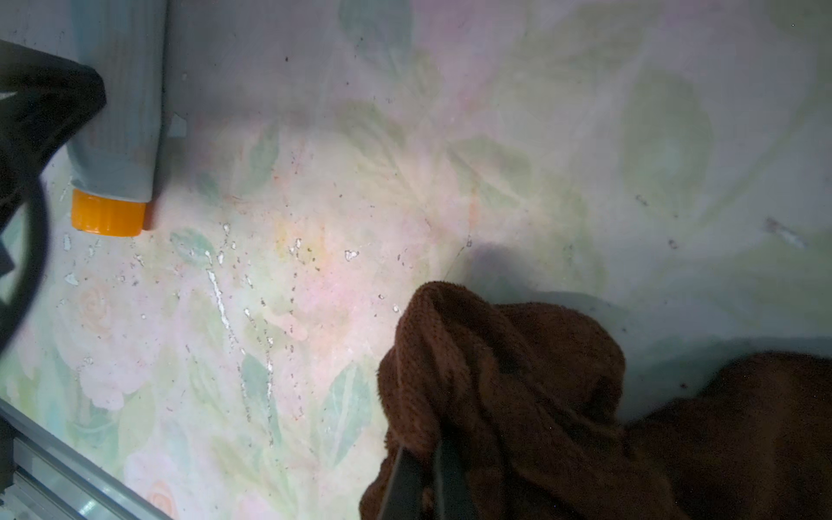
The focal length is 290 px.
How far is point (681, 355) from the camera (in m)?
0.099
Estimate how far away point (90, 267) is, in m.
0.204
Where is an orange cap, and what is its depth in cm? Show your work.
Position in the image: (111, 217)
Edge pixels: (102, 234), (110, 199)
Size in the image = sqrt((110 - 102)^2 + (234 - 199)^2) = 36 px
Actual size ≈ 1.9 cm
Distance = focal length * actual size / size in the image = 290 * 1.9 / 36 = 15.3 cm
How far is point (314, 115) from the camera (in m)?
0.140
